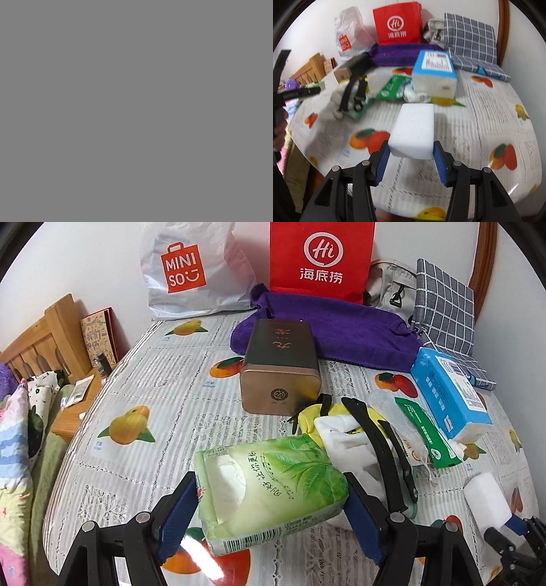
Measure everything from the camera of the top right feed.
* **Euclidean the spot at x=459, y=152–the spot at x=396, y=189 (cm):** 10.8
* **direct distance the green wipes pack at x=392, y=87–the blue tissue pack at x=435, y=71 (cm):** 9.9
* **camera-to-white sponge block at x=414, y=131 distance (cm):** 11.3
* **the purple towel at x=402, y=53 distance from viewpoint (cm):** 42.1
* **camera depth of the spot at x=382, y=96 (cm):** 20.4
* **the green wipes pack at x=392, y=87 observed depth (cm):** 22.7
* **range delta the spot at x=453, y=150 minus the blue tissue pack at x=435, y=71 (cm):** -4.2
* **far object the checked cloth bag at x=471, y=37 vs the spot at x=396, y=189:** checked cloth bag at x=471, y=37
